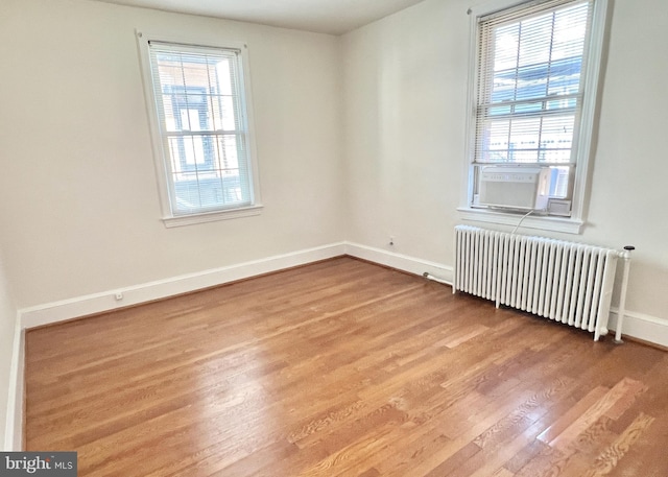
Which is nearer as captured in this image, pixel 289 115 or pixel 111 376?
pixel 111 376

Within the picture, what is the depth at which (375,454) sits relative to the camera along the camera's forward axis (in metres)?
1.76

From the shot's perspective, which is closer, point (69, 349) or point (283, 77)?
point (69, 349)

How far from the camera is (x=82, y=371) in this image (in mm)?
2553

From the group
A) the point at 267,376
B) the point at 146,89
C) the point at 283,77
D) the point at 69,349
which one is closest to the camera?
the point at 267,376

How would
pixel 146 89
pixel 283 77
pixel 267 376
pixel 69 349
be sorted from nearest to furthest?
pixel 267 376 → pixel 69 349 → pixel 146 89 → pixel 283 77

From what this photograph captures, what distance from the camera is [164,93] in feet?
11.6

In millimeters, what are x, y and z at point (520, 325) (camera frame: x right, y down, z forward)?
(1438, 669, 2971)

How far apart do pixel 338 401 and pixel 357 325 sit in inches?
38.2

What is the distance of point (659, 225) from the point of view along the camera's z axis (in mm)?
2488

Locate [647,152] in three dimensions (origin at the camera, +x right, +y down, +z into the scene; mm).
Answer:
(2012, -549, 2469)

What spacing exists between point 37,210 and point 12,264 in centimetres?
47

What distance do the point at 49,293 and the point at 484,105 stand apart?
4030 mm

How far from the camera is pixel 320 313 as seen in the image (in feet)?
10.9

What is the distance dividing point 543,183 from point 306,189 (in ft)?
8.34

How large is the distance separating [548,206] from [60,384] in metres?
3.63

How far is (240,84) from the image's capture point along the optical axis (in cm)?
392

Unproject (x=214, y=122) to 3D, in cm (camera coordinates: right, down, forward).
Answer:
(-119, -115, 383)

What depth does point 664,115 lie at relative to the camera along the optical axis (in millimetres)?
2369

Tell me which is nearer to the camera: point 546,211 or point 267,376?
point 267,376

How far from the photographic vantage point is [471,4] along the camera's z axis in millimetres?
3186

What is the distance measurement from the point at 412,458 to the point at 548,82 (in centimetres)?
272

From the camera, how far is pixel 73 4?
3.04 m
